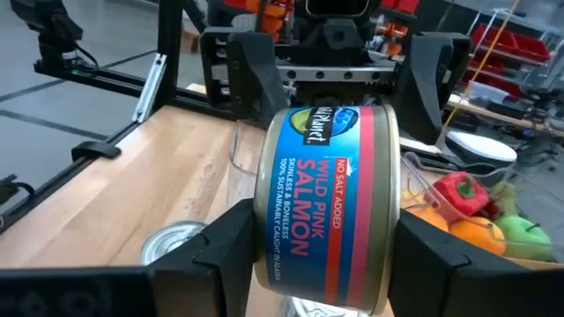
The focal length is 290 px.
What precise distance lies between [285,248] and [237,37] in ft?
0.428

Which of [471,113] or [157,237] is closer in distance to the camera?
[157,237]

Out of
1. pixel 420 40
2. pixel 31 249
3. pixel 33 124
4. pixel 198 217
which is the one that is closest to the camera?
pixel 420 40

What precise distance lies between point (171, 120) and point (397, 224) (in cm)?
57.6

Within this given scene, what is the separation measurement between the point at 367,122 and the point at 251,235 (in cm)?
5.3

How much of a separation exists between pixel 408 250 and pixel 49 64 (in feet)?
2.565

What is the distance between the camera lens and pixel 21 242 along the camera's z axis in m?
0.282

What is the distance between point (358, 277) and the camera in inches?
3.45

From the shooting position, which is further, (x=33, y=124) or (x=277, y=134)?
(x=33, y=124)

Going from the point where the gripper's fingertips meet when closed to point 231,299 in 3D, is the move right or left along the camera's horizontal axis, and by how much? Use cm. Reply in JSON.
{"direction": "left", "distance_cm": 2.3}

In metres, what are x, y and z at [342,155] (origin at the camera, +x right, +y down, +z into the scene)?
(0.019, -0.002, 0.091)

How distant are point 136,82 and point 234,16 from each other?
9.507 ft

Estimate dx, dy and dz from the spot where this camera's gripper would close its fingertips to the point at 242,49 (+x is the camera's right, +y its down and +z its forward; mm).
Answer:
(-34, -84, 59)

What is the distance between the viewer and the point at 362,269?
3.41 inches

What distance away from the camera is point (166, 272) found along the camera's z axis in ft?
0.131

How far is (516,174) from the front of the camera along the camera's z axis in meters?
2.430

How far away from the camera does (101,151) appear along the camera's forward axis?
0.425 m

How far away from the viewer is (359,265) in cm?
8.6

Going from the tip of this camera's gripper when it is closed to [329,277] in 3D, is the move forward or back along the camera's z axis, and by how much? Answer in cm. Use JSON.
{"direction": "back", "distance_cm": 2.0}

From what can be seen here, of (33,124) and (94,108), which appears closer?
(33,124)

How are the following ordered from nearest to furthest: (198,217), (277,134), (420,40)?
(277,134) → (420,40) → (198,217)

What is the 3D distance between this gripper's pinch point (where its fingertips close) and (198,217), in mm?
299

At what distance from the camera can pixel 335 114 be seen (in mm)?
103

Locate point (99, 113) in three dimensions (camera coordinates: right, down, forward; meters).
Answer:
(-1.342, -0.344, 2.074)

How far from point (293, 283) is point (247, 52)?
13.0 centimetres

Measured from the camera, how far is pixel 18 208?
0.313 meters

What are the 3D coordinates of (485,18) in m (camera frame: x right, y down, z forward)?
(2.879, -2.028, 4.039)
